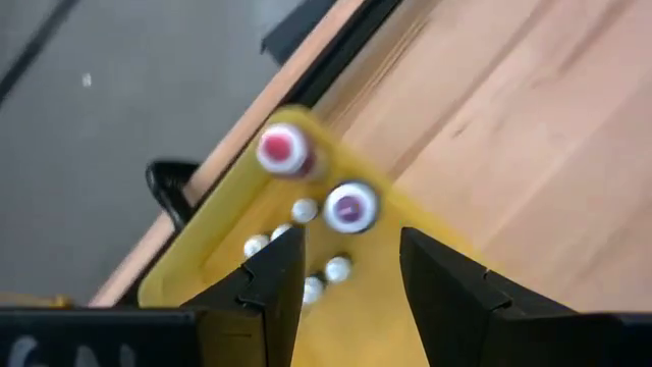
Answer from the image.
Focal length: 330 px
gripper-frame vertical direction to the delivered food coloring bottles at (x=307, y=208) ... down
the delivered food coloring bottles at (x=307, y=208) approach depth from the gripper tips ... 13.3 cm
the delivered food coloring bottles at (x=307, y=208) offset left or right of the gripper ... left: 2.7 cm
